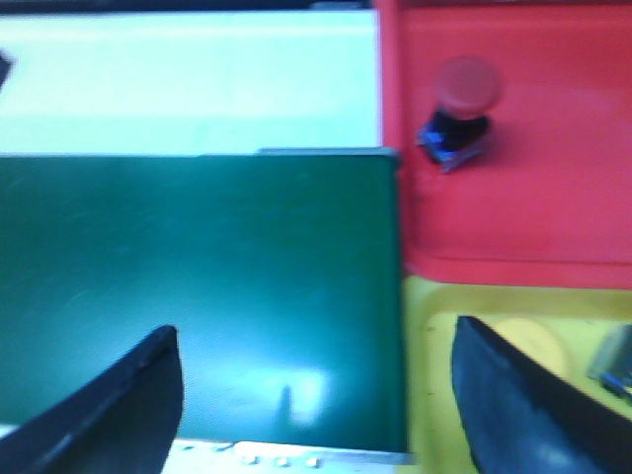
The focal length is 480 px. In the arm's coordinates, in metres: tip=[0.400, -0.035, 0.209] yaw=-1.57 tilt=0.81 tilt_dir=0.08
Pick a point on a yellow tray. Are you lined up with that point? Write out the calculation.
Yellow tray: at (578, 315)
Where the gripper would land if lowered vertically: (347, 406)
Gap right in the image ≈ 0.139 m
Gap up in the image ≈ 0.055 m
Image right, in the arm's axes = (cos(yaw), sin(yaw)) = (cos(-1.57), sin(-1.57)) = (0.001, -1.000)
Image up, in the arm's axes = (-sin(yaw), cos(yaw)) = (1.000, 0.001)
Move = gap right × image right + gap up × image up = 0.139 × (0.001, -1.000) + 0.055 × (1.000, 0.001) = (0.055, -0.139) m
New position = tip + move = (0.400, -0.035) + (0.055, -0.139) = (0.455, -0.174) m
Length of the move = √(0.055² + (-0.139)²) = 0.149 m
Lined up (within 0.02 m)? 0.149 ≥ 0.02, so no
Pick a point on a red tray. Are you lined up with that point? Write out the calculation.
Red tray: at (536, 211)
Where the gripper would land if lowered vertically: (347, 406)
Gap right in the image ≈ 0.128 m
Gap up in the image ≈ 0.125 m
Image right, in the arm's axes = (cos(yaw), sin(yaw)) = (cos(-1.57), sin(-1.57)) = (0.001, -1.000)
Image up, in the arm's axes = (-sin(yaw), cos(yaw)) = (1.000, 0.001)
Move = gap right × image right + gap up × image up = 0.128 × (0.001, -1.000) + 0.125 × (1.000, 0.001) = (0.125, -0.128) m
New position = tip + move = (0.400, -0.035) + (0.125, -0.128) = (0.525, -0.163) m
Length of the move = √(0.125² + (-0.128)²) = 0.179 m
Lined up (within 0.02 m)? 0.179 ≥ 0.02, so no
